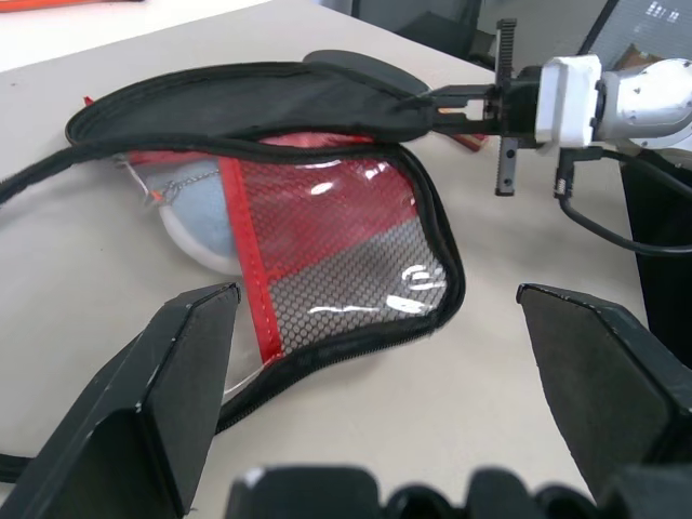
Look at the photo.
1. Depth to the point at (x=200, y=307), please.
3.1 inches
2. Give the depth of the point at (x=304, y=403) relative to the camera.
8.9 inches
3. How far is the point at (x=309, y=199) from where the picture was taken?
10.3 inches
